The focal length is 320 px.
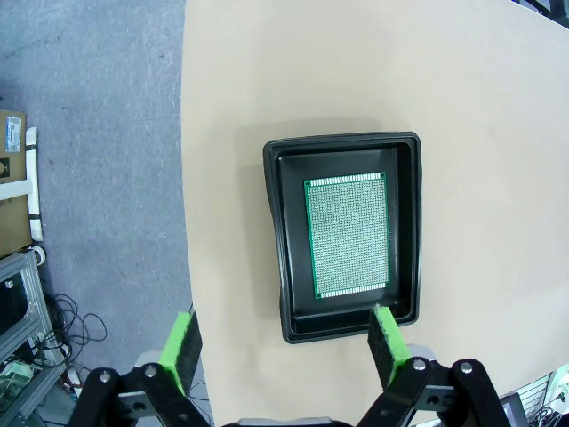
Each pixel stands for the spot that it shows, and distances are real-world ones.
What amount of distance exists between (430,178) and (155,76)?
1.09m

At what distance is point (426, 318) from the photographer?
1.101 feet

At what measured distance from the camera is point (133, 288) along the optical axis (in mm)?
1201

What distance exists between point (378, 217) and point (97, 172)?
115.6 cm

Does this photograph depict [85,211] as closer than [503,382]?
No

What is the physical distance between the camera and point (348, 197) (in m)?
0.30

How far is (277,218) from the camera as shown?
0.874 ft

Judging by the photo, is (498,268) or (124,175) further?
(124,175)

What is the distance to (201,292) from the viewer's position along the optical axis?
12.09 inches

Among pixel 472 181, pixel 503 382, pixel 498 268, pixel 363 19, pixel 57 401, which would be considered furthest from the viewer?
pixel 57 401

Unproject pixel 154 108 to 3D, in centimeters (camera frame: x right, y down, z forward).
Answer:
(-48.3, -40.0, 107.1)

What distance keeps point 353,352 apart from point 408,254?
13.1cm

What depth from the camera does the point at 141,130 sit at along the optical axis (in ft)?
3.55

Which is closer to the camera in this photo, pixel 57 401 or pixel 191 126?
pixel 191 126

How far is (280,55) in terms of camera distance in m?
0.27

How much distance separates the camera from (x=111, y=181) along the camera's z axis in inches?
43.63

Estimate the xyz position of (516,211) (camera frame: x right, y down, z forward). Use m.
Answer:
(0.284, -0.008, 0.322)

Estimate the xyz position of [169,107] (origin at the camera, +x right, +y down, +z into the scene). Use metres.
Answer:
(-0.424, -0.403, 1.075)

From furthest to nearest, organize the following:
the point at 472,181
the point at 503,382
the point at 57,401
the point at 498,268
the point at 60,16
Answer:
the point at 57,401
the point at 60,16
the point at 503,382
the point at 498,268
the point at 472,181

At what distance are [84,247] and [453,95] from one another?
1.35 m

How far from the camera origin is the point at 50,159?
41.73 inches

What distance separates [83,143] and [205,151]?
1.09 meters

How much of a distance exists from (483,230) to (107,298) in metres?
1.37
